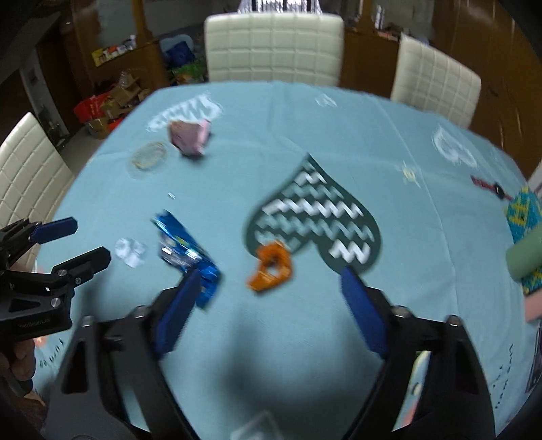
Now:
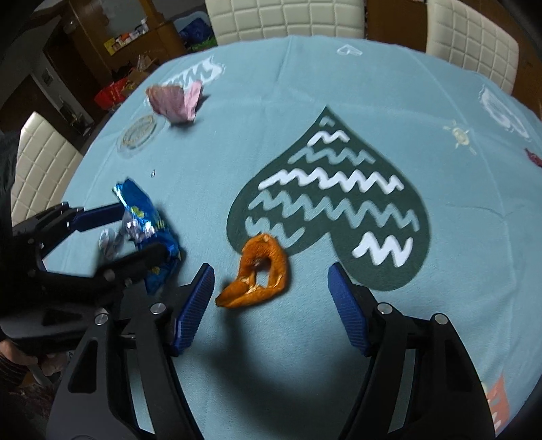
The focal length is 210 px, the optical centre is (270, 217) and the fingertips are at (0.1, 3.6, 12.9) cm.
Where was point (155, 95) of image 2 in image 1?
[176, 130]
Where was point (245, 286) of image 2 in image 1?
[263, 276]
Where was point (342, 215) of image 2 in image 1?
[322, 231]
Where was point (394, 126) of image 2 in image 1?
[356, 169]
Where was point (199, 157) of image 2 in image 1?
[213, 186]
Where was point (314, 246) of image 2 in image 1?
[305, 250]
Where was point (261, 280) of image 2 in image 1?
[273, 272]
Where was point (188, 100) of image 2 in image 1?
[198, 136]
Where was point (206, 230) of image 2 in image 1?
[226, 241]
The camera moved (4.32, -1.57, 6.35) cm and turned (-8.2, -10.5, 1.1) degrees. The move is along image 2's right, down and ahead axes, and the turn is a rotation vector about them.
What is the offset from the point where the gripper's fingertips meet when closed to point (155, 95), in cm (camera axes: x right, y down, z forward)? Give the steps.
In image 1: (176, 130)
Lens distortion: too large to triangulate
Depth by eye ≈ 16.8 cm
Right of the camera ≈ -12.1 cm
Down from the camera ≈ -12.8 cm
Offset = (right, down, depth) - fingertips = (-12.1, -12.8, 16.8) - (0.1, 3.6, 12.9) = (-12.2, -16.4, 3.9) cm
Between the fingers? no
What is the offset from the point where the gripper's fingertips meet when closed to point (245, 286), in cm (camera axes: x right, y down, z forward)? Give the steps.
In image 1: (263, 276)
Lens distortion: small
Without the rotation = (263, 276) rotated by (8.2, 10.5, -1.1) degrees = (302, 245)
Disparity in x = 302 - 245 = 57 px
Pixels from centre = 302 - 270 = 32 px
Depth = (focal length * move right - pixels from centre * move ahead) / disparity = (210 * 4.32 - 32 * 6.35) / 57 = (907.2 - 203.2) / 57 = 704 / 57 = 12.4 cm
Right of the camera ≈ -1.6 cm
Down from the camera ≈ 4.3 cm
Offset = (right, down, depth) - fingertips = (-1.6, 4.3, 12.4) - (0.1, 3.6, 12.9) = (-1.7, 0.7, -0.5) cm
Between the fingers? yes
